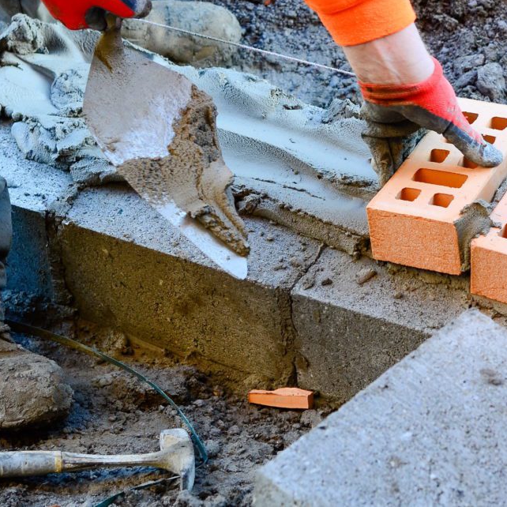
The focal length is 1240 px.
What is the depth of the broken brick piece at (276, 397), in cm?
315.6
